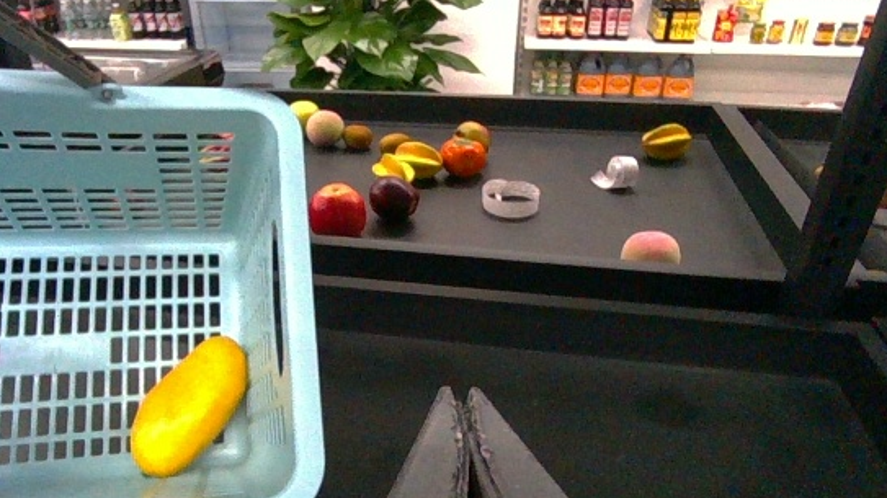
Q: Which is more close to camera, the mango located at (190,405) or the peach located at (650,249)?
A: The mango is nearer the lens.
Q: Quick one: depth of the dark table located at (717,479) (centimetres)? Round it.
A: I'd estimate 63 centimetres.
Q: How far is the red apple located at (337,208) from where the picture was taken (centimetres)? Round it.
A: Around 100 centimetres.
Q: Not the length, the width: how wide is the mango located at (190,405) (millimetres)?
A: About 66 millimetres, judging by the image.
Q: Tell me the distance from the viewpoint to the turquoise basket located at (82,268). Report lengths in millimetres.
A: Around 590 millimetres.
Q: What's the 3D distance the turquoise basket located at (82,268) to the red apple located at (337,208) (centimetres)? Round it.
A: About 46 centimetres, straight-line.
